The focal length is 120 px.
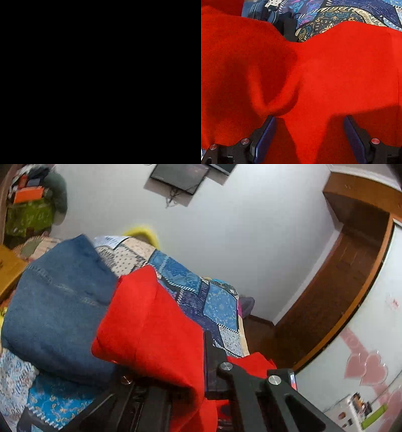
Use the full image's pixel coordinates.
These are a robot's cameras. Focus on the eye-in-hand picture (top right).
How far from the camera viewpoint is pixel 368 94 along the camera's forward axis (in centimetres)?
10.8

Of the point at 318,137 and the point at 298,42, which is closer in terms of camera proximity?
the point at 318,137

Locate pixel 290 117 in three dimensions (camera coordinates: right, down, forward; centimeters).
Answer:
(-1.3, 3.9, 12.5)

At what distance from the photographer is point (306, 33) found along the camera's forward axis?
0.707 ft

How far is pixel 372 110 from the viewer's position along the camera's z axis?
100 mm

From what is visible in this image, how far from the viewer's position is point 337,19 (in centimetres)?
18.3

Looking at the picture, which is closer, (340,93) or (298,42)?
(340,93)

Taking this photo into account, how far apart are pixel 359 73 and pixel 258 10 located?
23.2 cm

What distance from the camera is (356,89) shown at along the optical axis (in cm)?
11.4

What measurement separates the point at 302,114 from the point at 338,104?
0.04 metres

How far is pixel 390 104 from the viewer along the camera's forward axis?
0.09m

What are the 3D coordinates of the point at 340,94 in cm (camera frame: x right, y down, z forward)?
(4.1, 1.4, 12.0)

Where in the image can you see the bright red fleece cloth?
(331, 80)

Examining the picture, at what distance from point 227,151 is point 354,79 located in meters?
0.14

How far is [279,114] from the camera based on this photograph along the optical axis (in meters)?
0.13

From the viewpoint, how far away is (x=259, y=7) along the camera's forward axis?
0.21 m

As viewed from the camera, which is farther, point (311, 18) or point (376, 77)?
point (311, 18)

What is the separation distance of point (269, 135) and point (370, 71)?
120 millimetres
